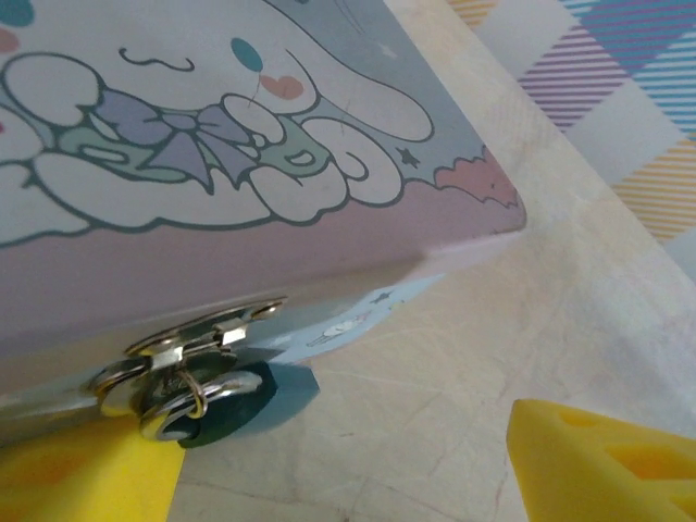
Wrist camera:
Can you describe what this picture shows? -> A pastel box printed with a white long-eared cartoon character and fastened with a small padlock sits on a pale veined surface, with yellow gripper fingers at the bottom edge and a checked fabric pattern at the upper right.
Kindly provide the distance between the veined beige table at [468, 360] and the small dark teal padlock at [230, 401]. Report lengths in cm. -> 12.9 cm
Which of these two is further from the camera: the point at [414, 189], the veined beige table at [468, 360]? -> the veined beige table at [468, 360]
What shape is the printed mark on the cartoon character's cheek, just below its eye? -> It is heart-shaped.
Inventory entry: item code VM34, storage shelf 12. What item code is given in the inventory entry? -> VM34
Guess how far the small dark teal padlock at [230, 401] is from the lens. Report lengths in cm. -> 7.7 cm
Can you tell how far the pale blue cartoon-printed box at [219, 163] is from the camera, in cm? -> 5.5 cm
